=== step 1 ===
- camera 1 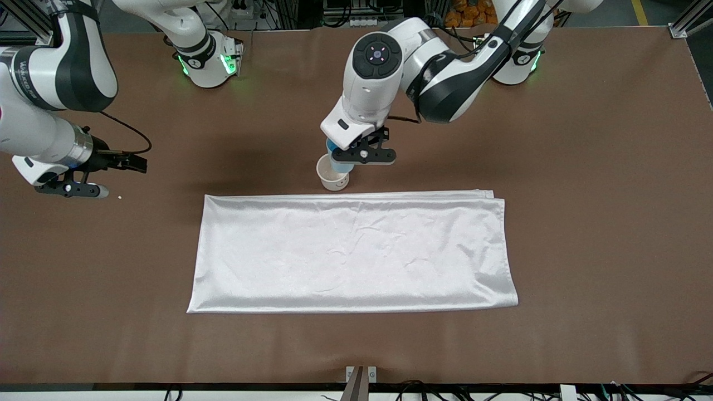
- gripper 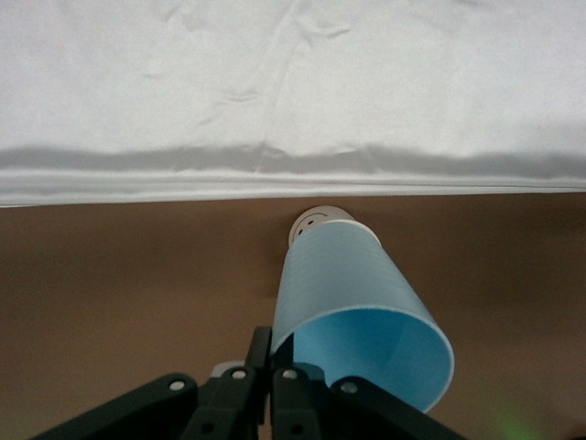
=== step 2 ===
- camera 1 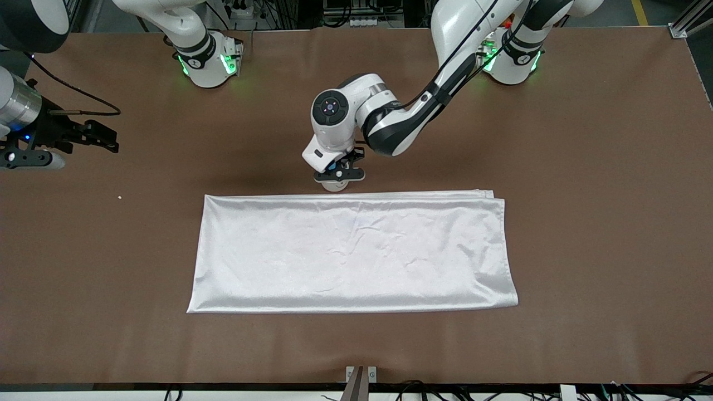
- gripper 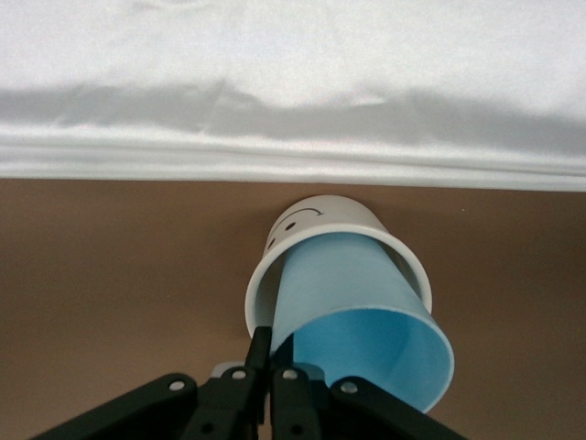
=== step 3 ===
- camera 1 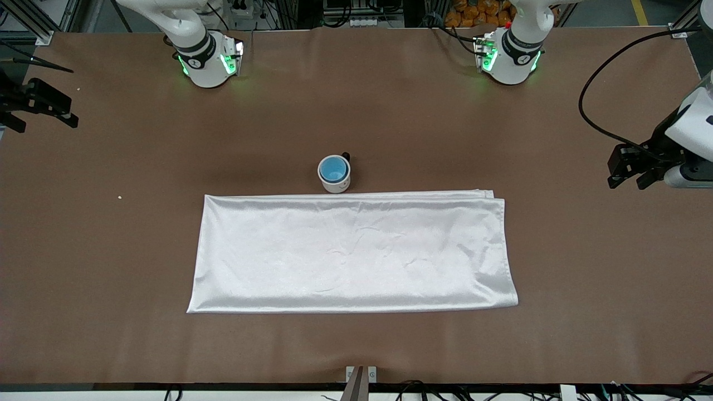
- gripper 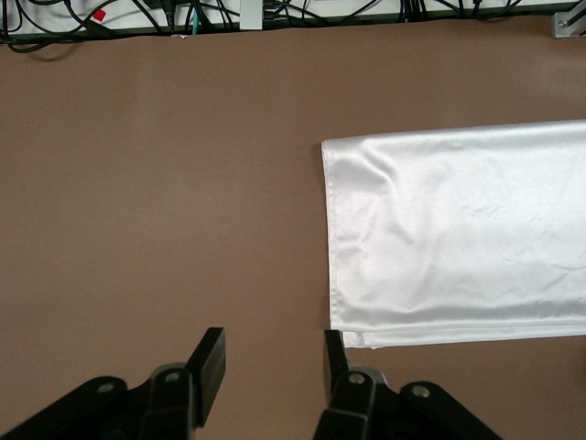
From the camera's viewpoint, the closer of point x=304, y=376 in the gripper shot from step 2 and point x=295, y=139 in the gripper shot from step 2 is point x=304, y=376 in the gripper shot from step 2.
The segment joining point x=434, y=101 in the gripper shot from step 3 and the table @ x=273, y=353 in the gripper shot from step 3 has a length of 50.6 cm.
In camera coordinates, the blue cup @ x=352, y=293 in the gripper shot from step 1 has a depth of 12.5 cm.
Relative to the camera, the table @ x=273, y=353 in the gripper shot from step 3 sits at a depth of 60.2 cm.
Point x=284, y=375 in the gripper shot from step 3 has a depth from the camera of 60.2 cm.
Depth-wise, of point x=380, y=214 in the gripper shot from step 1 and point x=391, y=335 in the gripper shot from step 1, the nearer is point x=391, y=335 in the gripper shot from step 1.
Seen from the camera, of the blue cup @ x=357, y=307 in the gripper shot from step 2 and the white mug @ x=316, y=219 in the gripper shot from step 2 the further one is the white mug.
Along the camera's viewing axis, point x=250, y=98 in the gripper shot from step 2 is 22.1 cm out.
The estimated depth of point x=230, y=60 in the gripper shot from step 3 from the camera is 60.7 cm.
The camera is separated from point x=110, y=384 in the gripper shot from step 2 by 29.9 cm.
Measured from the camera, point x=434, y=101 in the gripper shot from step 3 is 59.5 cm away.
